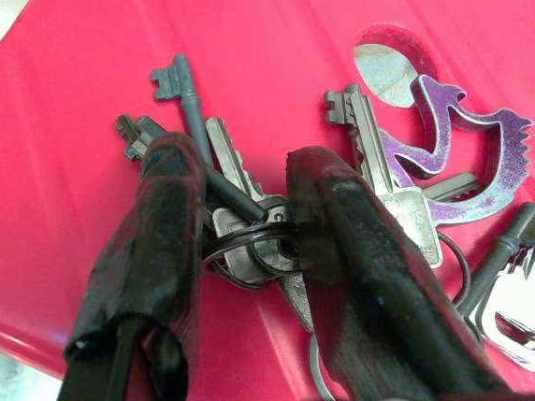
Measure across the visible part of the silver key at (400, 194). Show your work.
True size ≈ 5.9 cm
Endpoints: (338, 94), (441, 261)
Size in the image = √((441 − 338)² + (261 − 94)²) = 196 px
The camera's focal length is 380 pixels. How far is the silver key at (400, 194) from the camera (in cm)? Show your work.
Distance from the camera = focal length × true size ÷ size in the image = 380 × 5.9 ÷ 196 = 11.4 cm
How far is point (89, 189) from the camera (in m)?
0.110
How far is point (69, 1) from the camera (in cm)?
13.4
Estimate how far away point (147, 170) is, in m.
0.083
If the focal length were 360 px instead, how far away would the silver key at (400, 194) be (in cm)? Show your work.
Distance from the camera = focal length × true size ÷ size in the image = 360 × 5.9 ÷ 196 = 10.8 cm
